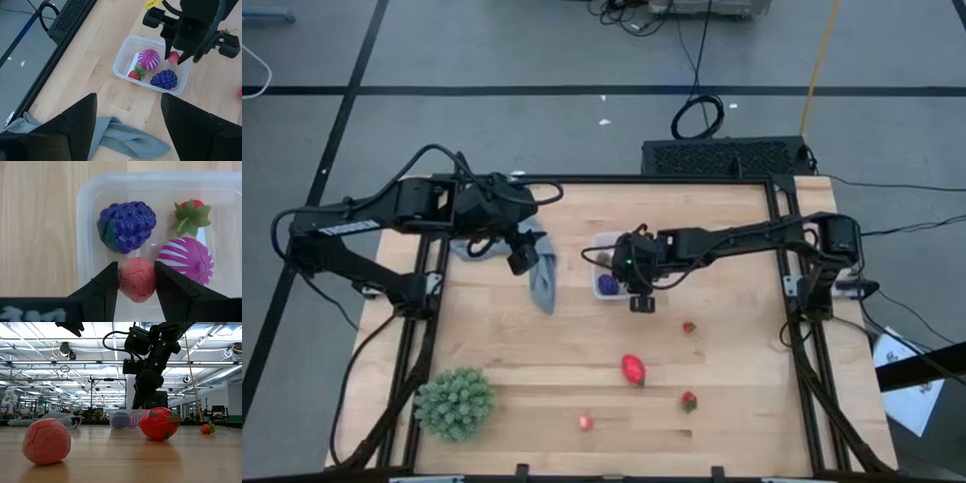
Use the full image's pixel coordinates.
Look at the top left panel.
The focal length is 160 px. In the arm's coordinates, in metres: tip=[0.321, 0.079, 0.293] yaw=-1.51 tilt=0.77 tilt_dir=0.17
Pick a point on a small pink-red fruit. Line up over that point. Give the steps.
Small pink-red fruit: at (173, 57)
Going straight down, the gripper lands at: (134, 131)
Offset right in the image ≈ 0.096 m
Offset up in the image ≈ 0.153 m
Image right, in the arm's axes = (cos(yaw), sin(yaw)) = (cos(-1.51), sin(-1.51)) = (0.061, -0.998)
Image up, in the arm's axes = (-sin(yaw), cos(yaw)) = (0.998, 0.061)
Move = offset right × image right + offset up × image up = 0.096 × (0.061, -0.998) + 0.153 × (0.998, 0.061) = (0.159, -0.086) m
Target = tip + move = (0.321, 0.079) + (0.159, -0.086) = (0.480, -0.007) m
Distance to move = √(0.159² + (-0.086)²) = 0.181 m
Lined up already (within 0.02 m)? 0.181 ≥ 0.02, so no
